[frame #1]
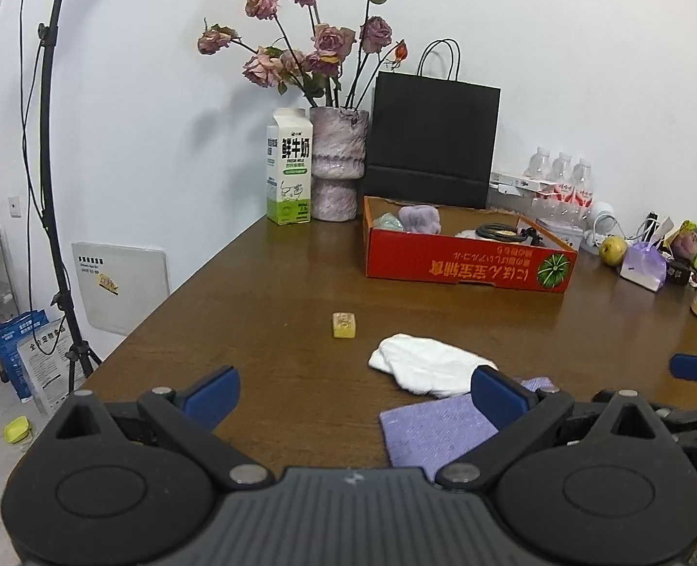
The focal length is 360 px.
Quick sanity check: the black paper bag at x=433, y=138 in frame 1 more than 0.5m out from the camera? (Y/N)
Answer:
Y
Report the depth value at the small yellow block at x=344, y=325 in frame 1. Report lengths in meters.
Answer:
0.361m
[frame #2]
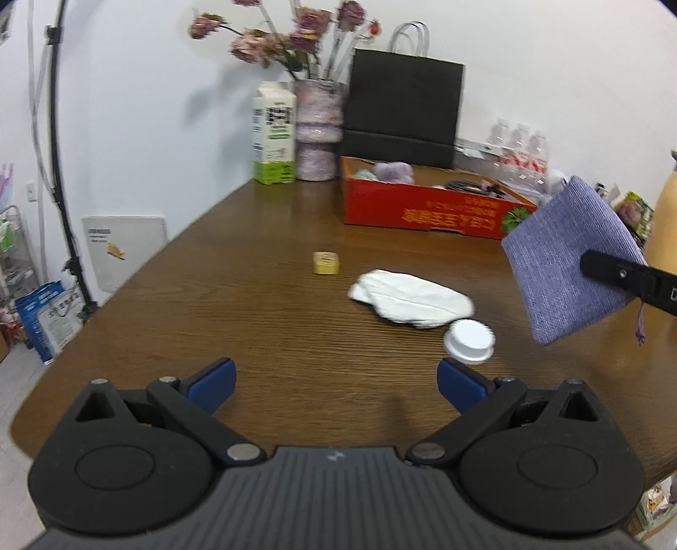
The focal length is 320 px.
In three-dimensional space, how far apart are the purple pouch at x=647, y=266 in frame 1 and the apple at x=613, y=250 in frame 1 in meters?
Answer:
0.097m
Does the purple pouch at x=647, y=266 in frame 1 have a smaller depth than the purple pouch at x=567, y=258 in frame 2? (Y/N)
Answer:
N
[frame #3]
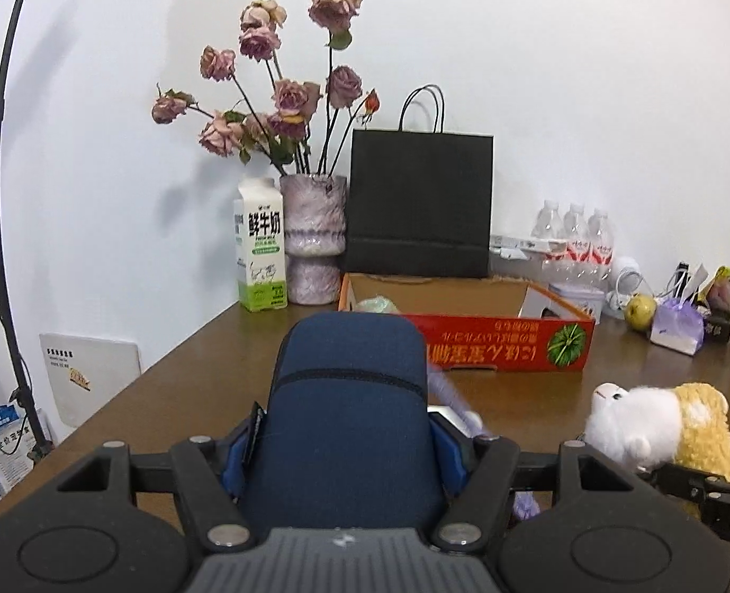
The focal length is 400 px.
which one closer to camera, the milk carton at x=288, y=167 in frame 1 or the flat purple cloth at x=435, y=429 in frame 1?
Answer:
the flat purple cloth
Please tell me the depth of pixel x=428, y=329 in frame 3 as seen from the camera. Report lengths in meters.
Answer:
0.443m
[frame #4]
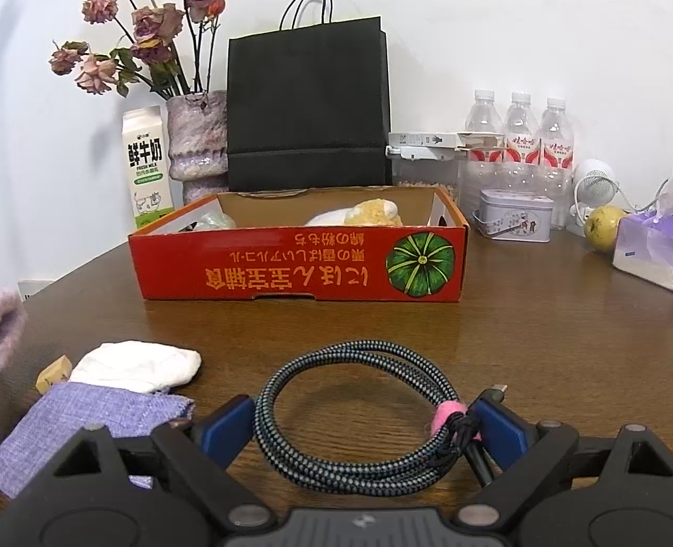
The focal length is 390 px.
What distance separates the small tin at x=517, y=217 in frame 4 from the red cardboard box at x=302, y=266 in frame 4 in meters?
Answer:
0.337m
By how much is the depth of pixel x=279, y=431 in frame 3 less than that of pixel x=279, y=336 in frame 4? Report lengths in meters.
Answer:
0.183m
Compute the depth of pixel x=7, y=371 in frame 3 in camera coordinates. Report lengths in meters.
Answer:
0.979m
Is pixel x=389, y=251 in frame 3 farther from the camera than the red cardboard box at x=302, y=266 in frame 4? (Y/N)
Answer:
Y
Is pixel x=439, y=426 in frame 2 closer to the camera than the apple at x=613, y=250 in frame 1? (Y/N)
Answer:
Y
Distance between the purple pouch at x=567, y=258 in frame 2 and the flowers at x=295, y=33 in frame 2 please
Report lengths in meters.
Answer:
0.593m
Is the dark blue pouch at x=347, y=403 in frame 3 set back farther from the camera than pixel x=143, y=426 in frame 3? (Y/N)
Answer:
N
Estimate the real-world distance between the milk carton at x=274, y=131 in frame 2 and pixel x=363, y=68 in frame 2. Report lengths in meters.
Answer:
0.244m
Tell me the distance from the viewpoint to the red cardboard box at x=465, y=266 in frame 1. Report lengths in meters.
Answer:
0.490m
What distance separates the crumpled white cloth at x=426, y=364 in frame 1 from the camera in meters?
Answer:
0.310m
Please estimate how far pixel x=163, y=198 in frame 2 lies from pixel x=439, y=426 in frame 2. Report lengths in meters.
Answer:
0.991m
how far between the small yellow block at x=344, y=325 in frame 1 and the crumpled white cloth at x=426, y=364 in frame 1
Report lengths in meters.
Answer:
0.094m
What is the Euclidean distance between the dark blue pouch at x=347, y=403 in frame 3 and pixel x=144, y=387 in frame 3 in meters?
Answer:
0.359m
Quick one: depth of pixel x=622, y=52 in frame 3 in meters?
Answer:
0.646m
